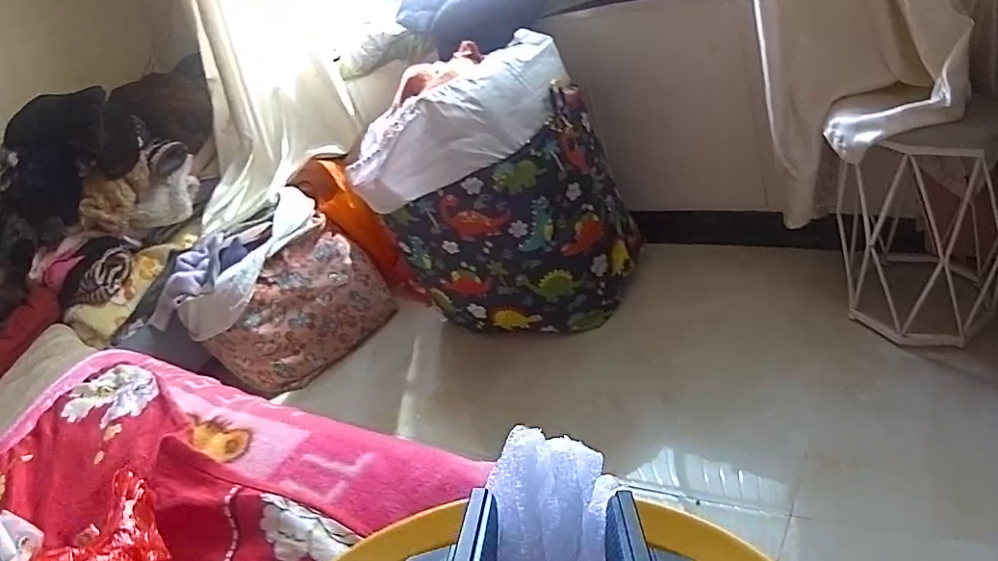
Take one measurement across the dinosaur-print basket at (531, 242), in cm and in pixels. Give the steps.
Physical span ≈ 50.2 cm
Opposite edges: (440, 310), (611, 179)
Span in pixels = √((611 - 440)² + (310 - 179)²) = 215 px
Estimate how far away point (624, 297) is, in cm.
139.4
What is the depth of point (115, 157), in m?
1.33
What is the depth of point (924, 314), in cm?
100.7
